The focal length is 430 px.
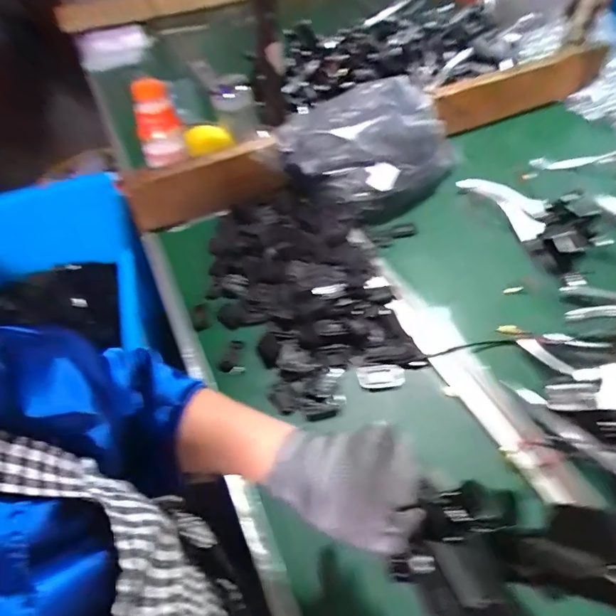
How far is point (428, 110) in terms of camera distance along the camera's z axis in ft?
2.313

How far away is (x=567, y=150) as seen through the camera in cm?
82.5

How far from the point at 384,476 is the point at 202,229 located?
54.7cm

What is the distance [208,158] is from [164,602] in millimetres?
598

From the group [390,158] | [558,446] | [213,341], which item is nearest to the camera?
[558,446]

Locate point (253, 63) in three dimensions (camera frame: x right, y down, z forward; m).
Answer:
(-0.148, -0.665, 1.158)

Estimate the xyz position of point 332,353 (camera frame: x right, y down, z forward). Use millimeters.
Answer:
(30, 55, 517)

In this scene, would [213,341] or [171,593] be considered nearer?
[171,593]

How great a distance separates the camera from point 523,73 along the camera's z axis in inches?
32.55

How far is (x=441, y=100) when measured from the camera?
0.788 meters

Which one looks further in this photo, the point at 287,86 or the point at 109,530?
the point at 287,86

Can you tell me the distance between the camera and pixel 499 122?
84.3 centimetres

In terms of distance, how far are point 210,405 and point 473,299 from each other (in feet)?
1.304

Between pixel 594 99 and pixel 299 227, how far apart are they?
71.3 centimetres

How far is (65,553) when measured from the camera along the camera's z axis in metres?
0.209

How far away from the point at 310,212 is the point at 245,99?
199 mm

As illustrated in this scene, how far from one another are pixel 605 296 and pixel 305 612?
0.504 metres

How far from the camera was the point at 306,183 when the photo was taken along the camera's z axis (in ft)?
2.189

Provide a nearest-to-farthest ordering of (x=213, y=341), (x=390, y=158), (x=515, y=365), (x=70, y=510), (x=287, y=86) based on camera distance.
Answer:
(x=70, y=510) → (x=515, y=365) → (x=213, y=341) → (x=390, y=158) → (x=287, y=86)

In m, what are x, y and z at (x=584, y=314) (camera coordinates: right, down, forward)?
(0.328, 0.007, 0.505)

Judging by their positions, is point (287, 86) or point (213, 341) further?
point (287, 86)

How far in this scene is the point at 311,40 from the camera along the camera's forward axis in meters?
1.106

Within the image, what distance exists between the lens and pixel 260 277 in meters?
0.596
